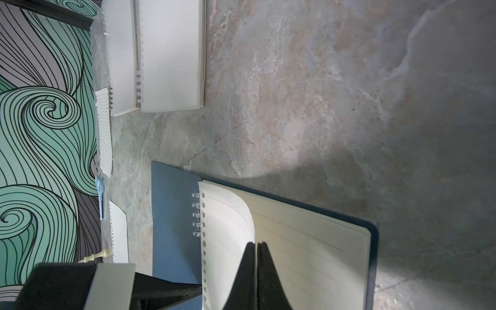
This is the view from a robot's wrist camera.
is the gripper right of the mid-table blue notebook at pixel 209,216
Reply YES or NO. YES
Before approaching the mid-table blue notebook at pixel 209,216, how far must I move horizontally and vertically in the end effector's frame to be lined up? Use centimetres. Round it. left: 4, down: 4
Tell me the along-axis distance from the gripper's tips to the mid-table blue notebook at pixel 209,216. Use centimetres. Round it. 6
